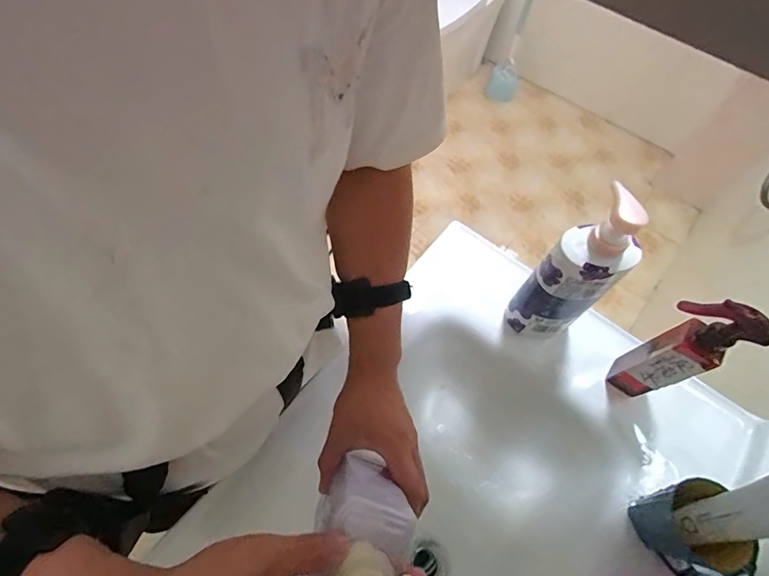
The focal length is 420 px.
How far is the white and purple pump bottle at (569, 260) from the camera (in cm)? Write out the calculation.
Edges: (641, 203), (515, 332)
Actual span ~ 21.1 cm
Apparent span = sqrt((641 - 515)**2 + (332 - 203)**2) = 180 px
Depth = focal length * actual span / apparent span = 420 * 21.1 / 180 = 49.2 cm
